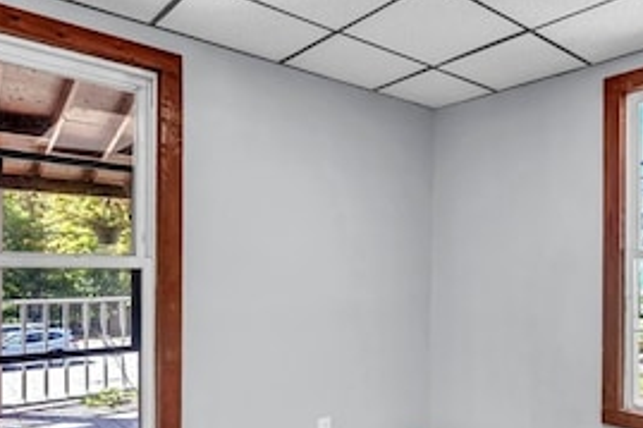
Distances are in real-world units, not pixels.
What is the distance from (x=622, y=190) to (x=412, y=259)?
4.89 ft

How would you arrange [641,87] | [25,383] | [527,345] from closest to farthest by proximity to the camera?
[641,87] < [527,345] < [25,383]

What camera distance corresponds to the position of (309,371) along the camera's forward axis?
3.28 meters

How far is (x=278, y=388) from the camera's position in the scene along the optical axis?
10.4 ft

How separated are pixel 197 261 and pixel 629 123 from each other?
91.4 inches

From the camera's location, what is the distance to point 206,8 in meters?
2.72

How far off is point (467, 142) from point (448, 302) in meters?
1.08

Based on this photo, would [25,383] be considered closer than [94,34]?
No

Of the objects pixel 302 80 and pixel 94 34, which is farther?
pixel 302 80

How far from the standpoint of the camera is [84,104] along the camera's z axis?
10.2 ft

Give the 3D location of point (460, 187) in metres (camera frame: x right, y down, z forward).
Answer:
(0.96, -0.17, 3.74)

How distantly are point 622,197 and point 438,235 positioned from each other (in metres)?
1.39

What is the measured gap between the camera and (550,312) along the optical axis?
3051 mm

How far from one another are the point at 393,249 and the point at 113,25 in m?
1.92

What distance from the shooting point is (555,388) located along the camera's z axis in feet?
9.75

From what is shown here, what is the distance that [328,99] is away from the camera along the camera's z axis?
3.50m

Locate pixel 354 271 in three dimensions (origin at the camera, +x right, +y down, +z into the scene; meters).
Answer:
(0.25, 0.37, 3.53)

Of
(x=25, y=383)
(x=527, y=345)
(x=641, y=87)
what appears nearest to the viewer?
(x=641, y=87)

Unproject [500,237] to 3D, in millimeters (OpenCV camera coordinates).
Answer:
(1143, 155, 3404)

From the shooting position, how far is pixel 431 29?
2.72 metres

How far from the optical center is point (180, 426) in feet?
9.29

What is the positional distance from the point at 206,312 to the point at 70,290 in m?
0.96

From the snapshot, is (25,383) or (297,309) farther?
(25,383)
